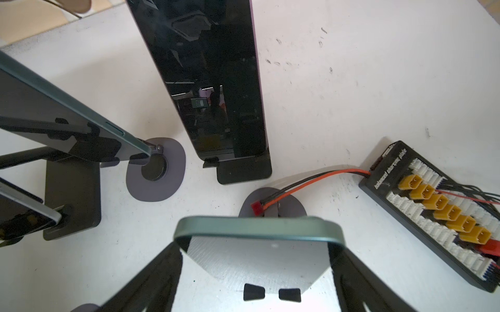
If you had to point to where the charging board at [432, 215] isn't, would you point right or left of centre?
left
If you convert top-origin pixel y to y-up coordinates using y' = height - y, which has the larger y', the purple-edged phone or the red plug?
the purple-edged phone
